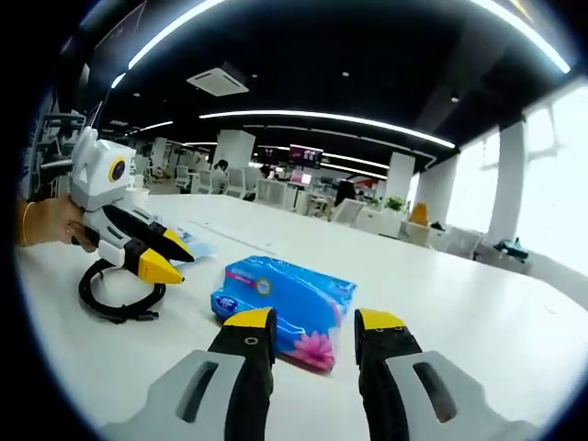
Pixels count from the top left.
Q1. How much more depth does the point at column 431, row 294 have than the blue tissue pack at column 279, row 298, in cm?
A1. 18.1 centimeters.

Q2. Find the distance between the point at column 360, row 182 and the camera. (in cm)
A2. 453.1 centimeters.

Q3. Measure the point at column 380, row 261 to the blue tissue pack at column 279, row 298, straight line. (in cm)
A3. 43.5 centimeters.

Q4. How do the point at column 224, row 75 and the point at column 380, row 261 compare, which is closer to the camera?
A4. The point at column 380, row 261.

Q5. Which is closer: the point at column 217, row 89, the point at column 435, row 361?
A5. The point at column 435, row 361.

Q6. Depth reading at the point at column 288, row 343, in cm?
A6. 13.6 centimeters.

